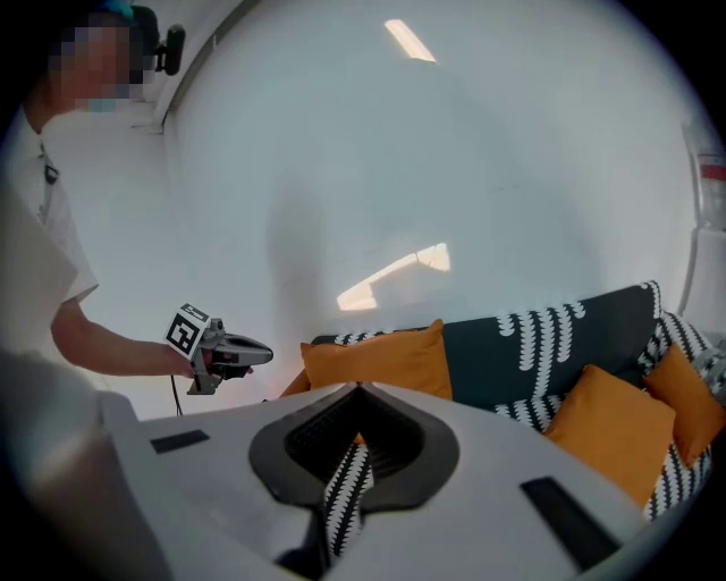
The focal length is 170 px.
Looking at this photo, what's the depth of the spot at column 244, row 216? Answer: around 64.2 cm
Which one is closer up, the spot at column 369, row 323 or the spot at column 419, row 333? Answer: the spot at column 419, row 333
How much further away from here is the spot at column 219, row 236 than the spot at column 322, row 267? Answer: around 14.4 cm
What's the camera-distance offset of the spot at column 448, row 350 beyond the spot at column 233, row 353? Answer: around 24.9 cm
Could you tell me how far apart the spot at column 233, row 353 and the spot at column 419, row 333 really are? Answer: around 40.4 cm
Could you work out the distance between the spot at column 448, row 350 and the spot at column 322, row 267? Answer: around 51.4 cm
Please determine how far apart the spot at column 244, row 216 and the spot at column 369, row 323 are. Answer: around 72.5 cm
